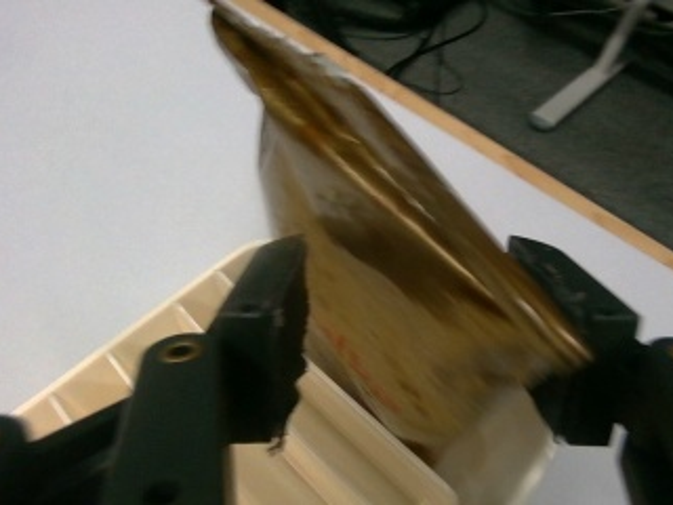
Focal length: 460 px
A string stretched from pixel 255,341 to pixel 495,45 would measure 169.3 cm.
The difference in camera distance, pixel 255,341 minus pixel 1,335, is -16.9 cm.
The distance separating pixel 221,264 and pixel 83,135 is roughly 19.1 cm.
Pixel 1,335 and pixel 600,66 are 162.4 cm apart.
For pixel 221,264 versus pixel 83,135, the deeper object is pixel 83,135.
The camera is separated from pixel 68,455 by 6.5 cm.
